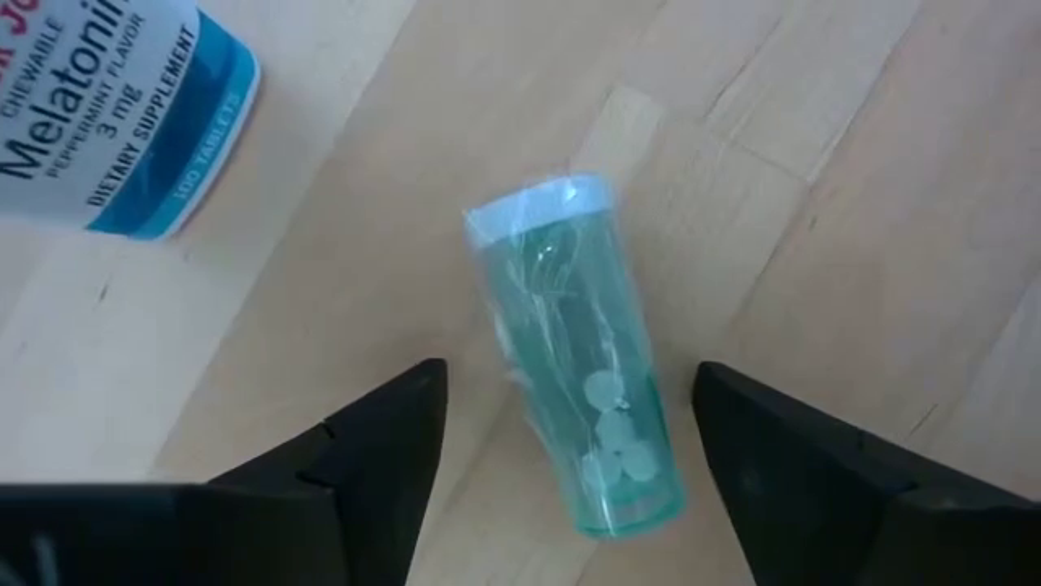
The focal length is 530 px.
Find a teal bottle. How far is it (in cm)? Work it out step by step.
Location: (576, 397)
Edge pixels: (515, 379), (648, 340)
Span in pixels = √((648 − 515)² + (379 − 340)²) = 139 px
True span ≈ 2.8 cm
Depth = focal length × true span ÷ span in pixels = 530 × 2.8 ÷ 139 = 10.7 cm
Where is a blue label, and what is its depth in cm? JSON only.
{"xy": [114, 104], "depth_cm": 8.4}
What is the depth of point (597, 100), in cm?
11.1
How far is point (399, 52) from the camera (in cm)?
11.4
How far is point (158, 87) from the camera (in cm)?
8.9
